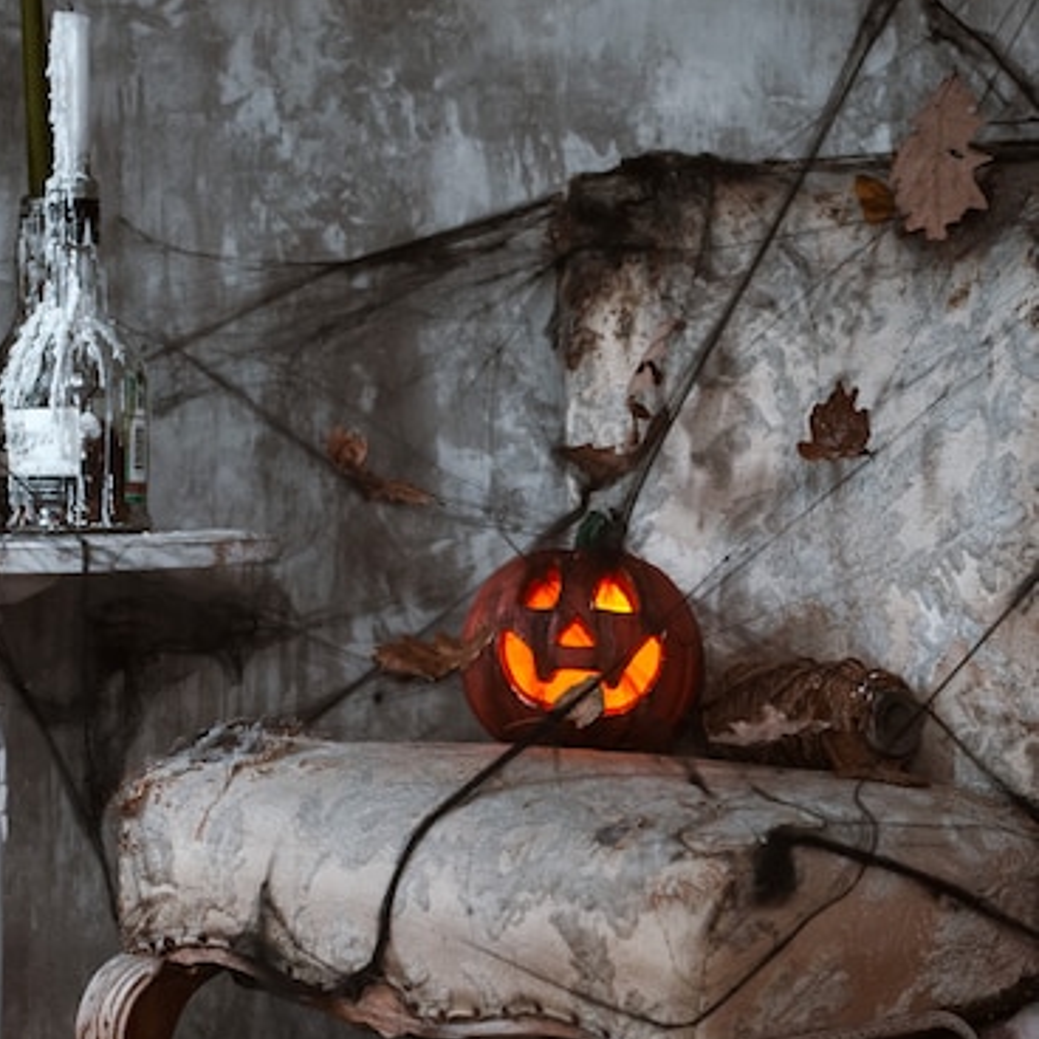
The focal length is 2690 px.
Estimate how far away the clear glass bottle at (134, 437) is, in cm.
259.6
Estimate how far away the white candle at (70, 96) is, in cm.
260.0
